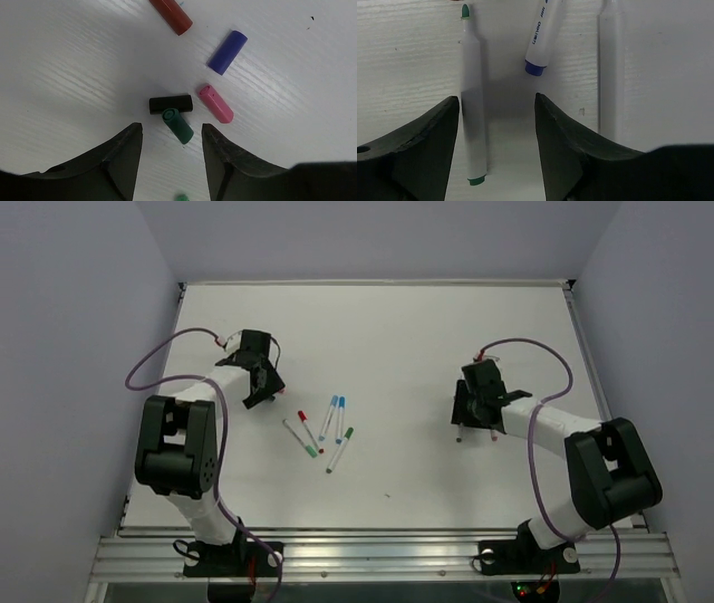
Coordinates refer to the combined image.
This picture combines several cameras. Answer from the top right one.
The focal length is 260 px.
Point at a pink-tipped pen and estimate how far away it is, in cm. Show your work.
Pixel: (610, 59)
Edge pixels: (598, 58), (624, 58)
Apparent size = 624 - 598 = 26 px
True size ≈ 1.4 cm
Depth = focal length × true size / apparent size = 260 × 1.4 / 26 = 14.0 cm
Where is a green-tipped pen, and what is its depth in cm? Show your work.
Pixel: (473, 98)
Edge pixels: (460, 94), (482, 93)
Apparent size = √((482 - 460)² + (94 - 93)²) = 22 px
True size ≈ 1.3 cm
Depth = focal length × true size / apparent size = 260 × 1.3 / 22 = 15.4 cm
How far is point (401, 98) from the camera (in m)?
0.161
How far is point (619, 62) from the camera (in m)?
0.145
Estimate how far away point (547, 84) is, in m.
0.154
